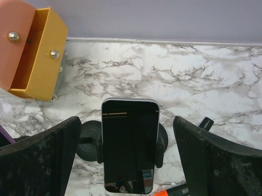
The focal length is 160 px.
<question>Between the phone at pixel (129,145) and the spot at pixel (244,84), which is nearer the lens?
A) the spot at pixel (244,84)
B) the phone at pixel (129,145)</question>
<answer>B) the phone at pixel (129,145)</answer>
<question>Any idea how far the spot at pixel (98,25) is from the phone at pixel (129,145)?
A) 105 millimetres
B) 210 millimetres
C) 420 millimetres
D) 838 millimetres</question>
<answer>C) 420 millimetres</answer>
<question>Farther one, the spot at pixel (142,101) or the spot at pixel (202,126)?
A) the spot at pixel (202,126)
B) the spot at pixel (142,101)</question>
<answer>A) the spot at pixel (202,126)</answer>
<question>How big is the depth gap between the spot at pixel (236,58) and the spot at pixel (248,149)?
A) 956 millimetres
B) 602 millimetres
C) 379 millimetres</question>
<answer>C) 379 millimetres</answer>
